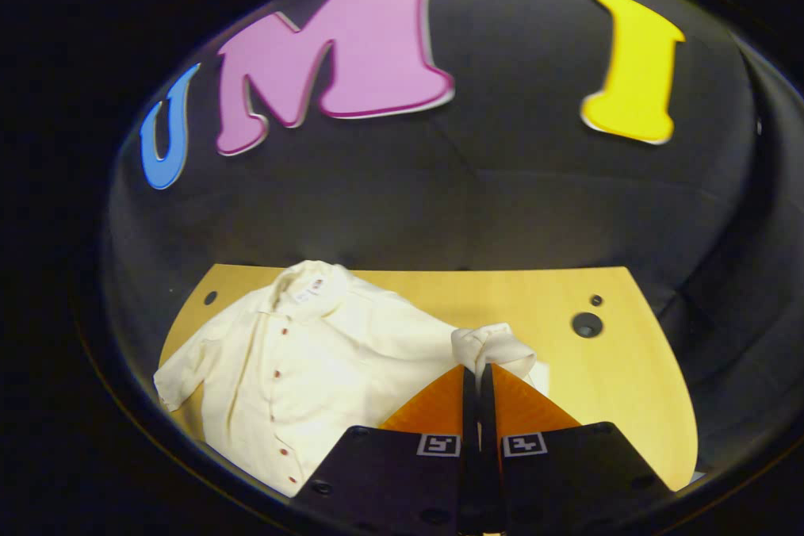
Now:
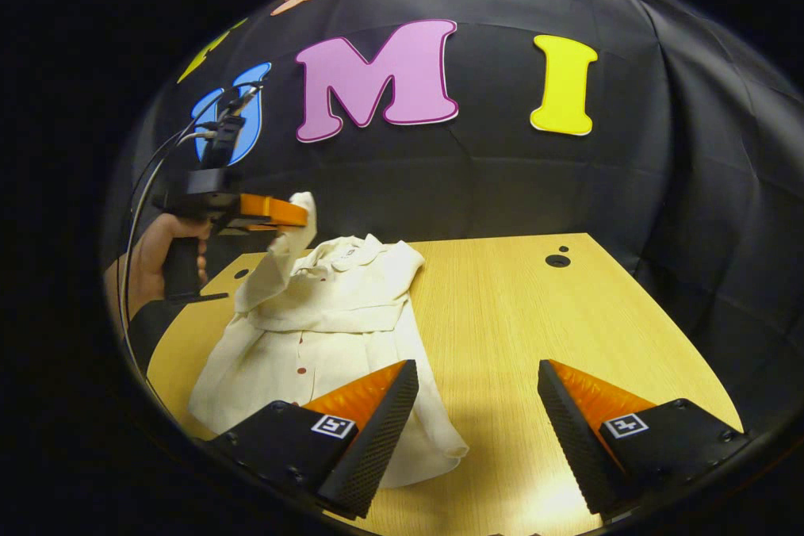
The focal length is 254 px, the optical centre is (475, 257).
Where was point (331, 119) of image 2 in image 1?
[251, 120]
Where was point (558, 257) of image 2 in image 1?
[587, 318]
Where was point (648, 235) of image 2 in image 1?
[694, 270]
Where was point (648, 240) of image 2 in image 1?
[692, 275]
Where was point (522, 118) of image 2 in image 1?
[568, 107]
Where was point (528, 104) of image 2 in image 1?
[581, 85]
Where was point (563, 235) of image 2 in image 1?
[595, 269]
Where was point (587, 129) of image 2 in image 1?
[664, 135]
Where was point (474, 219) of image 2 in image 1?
[477, 250]
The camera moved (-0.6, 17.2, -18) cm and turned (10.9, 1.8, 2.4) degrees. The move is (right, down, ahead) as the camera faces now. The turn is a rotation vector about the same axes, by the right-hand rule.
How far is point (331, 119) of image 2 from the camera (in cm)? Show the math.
Match in image 1: (251, 120)
Lens distortion: too large to triangulate
Depth ~ 39.5 cm
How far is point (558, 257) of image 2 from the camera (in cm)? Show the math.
Match in image 1: (587, 318)
Lens distortion: too large to triangulate
Depth ~ 52.7 cm
